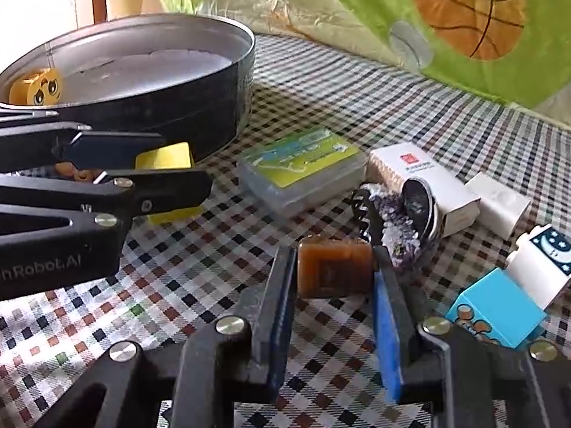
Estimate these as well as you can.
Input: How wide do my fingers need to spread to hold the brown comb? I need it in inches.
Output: 1.0in
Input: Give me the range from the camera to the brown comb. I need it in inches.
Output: 4.4in
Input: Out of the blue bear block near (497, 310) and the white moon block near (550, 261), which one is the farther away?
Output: the white moon block
